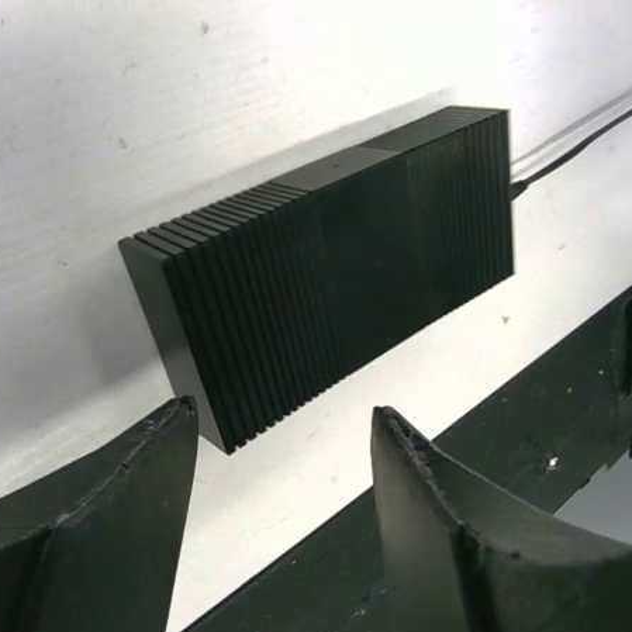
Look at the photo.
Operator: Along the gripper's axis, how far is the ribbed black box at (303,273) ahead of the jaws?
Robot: 5.0 centimeters.
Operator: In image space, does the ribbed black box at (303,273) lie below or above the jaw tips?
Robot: Above.
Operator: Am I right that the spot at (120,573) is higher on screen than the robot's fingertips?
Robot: No.
